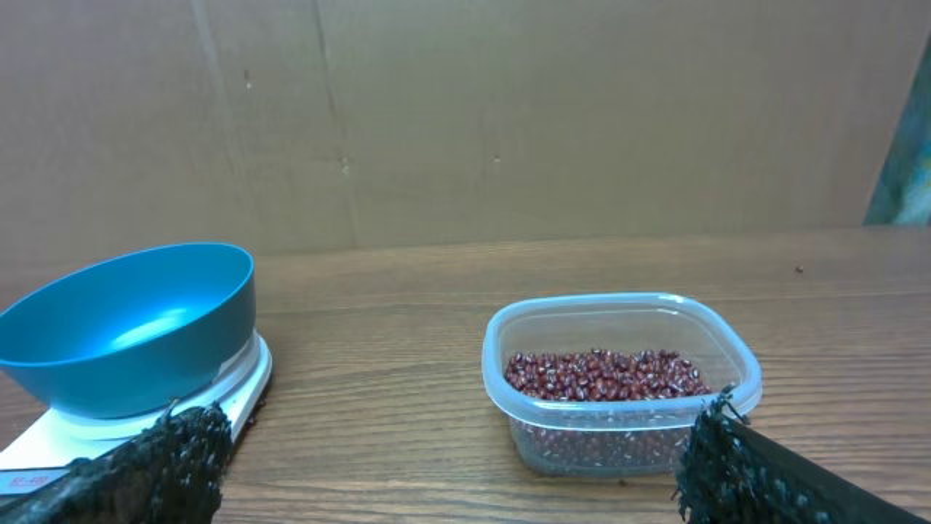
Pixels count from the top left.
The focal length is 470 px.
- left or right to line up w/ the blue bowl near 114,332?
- The blue bowl near 114,332? left.
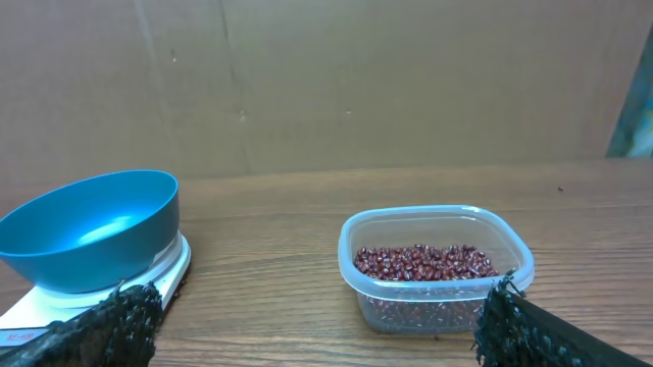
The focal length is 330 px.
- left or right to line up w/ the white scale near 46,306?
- The white scale near 46,306? left.
